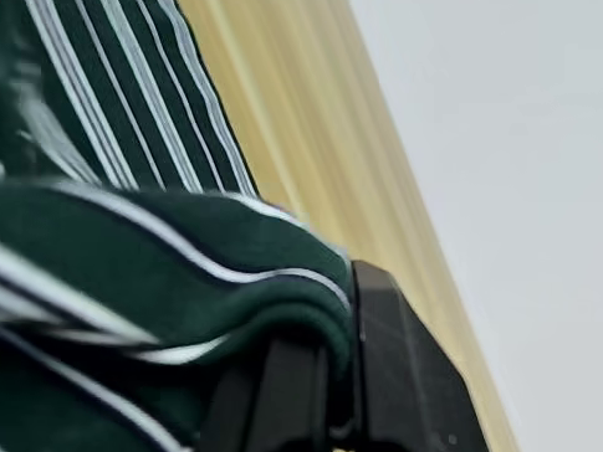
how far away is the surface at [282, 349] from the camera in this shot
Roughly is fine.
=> about 6 cm
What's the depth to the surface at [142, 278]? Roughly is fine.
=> about 8 cm
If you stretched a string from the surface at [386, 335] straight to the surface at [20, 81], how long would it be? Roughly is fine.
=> about 20 cm
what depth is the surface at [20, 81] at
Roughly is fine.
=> about 18 cm
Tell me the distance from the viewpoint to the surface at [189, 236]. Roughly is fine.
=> about 8 cm
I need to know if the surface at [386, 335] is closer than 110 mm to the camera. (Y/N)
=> Y
